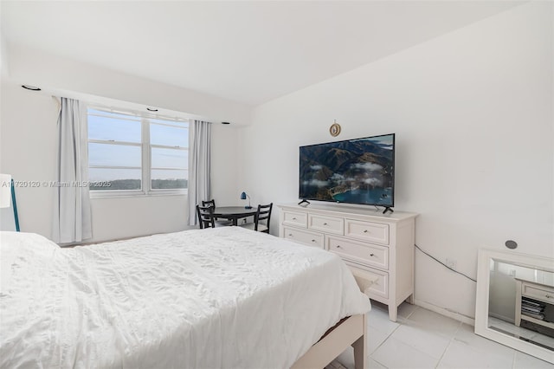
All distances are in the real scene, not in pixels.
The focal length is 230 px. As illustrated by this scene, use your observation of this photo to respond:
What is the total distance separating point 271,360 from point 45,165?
12.3 feet

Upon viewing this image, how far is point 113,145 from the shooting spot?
3.65m

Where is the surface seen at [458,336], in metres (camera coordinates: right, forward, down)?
(1.51, 1.93, 1.26)

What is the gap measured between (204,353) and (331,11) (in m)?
2.43

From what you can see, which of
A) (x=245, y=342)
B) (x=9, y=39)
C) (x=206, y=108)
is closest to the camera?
(x=245, y=342)

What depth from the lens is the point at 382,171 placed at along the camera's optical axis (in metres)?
2.42

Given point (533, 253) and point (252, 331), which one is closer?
point (252, 331)

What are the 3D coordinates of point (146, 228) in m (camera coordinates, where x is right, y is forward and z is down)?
(-2.15, 3.83, 0.72)

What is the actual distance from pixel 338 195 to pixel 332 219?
37 cm

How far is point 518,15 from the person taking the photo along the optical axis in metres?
1.90

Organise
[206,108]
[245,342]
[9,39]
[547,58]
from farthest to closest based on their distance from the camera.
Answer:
[206,108] > [9,39] > [547,58] > [245,342]

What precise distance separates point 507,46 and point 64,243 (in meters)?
5.34

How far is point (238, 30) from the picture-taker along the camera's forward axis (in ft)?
7.17

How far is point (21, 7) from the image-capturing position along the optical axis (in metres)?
1.92

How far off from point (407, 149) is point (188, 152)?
3.53 metres

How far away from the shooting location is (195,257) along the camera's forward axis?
59.1 inches

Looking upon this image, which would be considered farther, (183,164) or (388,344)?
(183,164)

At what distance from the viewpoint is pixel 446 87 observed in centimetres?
225

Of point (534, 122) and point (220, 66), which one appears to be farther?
point (220, 66)

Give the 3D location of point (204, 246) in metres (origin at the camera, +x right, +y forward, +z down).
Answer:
(-0.54, 1.74, 0.46)

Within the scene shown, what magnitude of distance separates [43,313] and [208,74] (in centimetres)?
303

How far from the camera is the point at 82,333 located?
2.47 ft

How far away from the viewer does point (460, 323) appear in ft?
6.91
